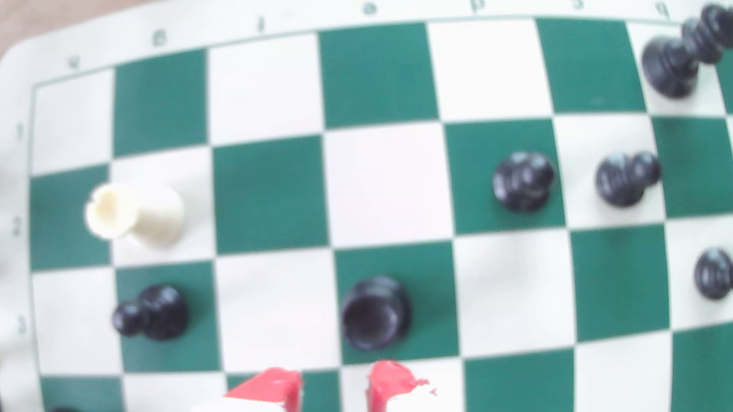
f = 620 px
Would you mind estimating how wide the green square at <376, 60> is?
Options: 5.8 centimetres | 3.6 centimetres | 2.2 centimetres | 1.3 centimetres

3.6 centimetres

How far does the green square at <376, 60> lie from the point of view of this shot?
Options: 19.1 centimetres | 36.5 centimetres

19.1 centimetres

